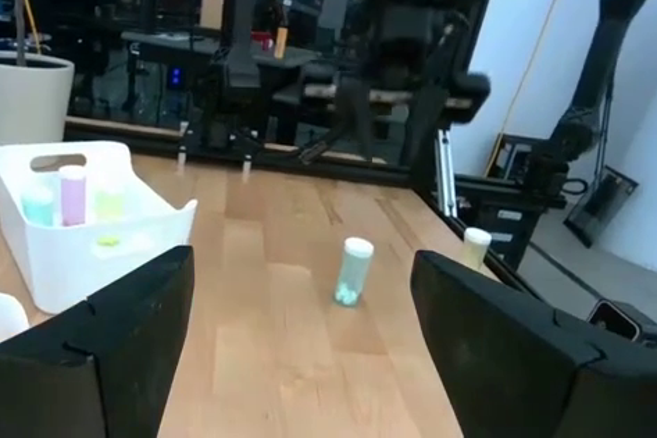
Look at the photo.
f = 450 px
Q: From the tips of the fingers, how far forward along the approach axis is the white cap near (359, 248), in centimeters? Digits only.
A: 27.0
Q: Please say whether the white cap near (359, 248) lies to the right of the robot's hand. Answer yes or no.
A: Yes
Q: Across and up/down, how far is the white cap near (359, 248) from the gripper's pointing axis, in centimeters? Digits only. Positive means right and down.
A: [7.4, 13.2]
